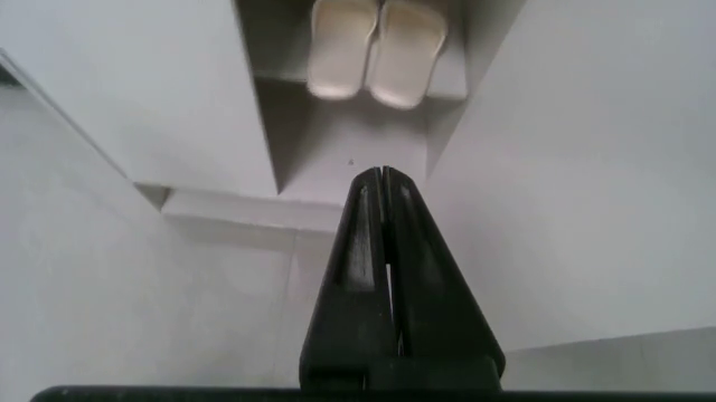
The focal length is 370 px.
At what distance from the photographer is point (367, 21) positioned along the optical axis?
1.498 feet

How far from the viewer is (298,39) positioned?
1.606ft

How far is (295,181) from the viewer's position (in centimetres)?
64.7

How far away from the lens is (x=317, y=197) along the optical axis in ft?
2.104

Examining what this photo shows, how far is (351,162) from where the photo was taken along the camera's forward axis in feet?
2.173

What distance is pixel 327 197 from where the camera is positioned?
0.641m

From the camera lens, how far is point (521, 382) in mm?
631

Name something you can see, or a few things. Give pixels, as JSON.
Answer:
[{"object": "open door", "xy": [592, 168]}]
